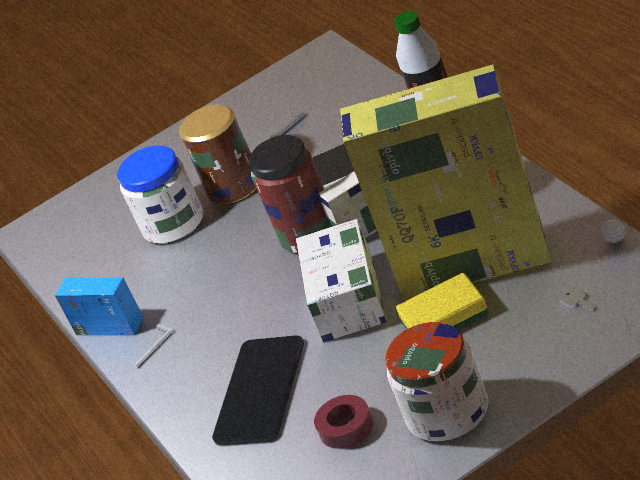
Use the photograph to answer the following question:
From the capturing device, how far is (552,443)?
286.8 centimetres

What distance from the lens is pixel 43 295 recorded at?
221.3 cm

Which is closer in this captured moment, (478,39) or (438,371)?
(438,371)

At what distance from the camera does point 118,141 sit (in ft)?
13.120

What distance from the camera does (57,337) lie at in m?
3.505

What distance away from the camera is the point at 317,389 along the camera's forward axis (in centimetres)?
191.8

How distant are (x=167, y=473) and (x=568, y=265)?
1334 millimetres

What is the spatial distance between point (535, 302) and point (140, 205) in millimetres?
538

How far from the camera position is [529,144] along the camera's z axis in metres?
3.507

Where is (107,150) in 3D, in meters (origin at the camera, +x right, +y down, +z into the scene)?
(-0.484, -0.204, 3.984)

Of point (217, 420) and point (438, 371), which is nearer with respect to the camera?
point (438, 371)

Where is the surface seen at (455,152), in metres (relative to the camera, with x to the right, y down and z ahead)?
(0.144, -0.093, 1.861)

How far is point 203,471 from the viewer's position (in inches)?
73.83

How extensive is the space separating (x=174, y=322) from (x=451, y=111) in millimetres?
467

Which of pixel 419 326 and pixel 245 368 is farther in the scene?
pixel 245 368

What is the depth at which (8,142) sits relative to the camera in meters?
4.149

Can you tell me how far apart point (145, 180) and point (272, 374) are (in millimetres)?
344
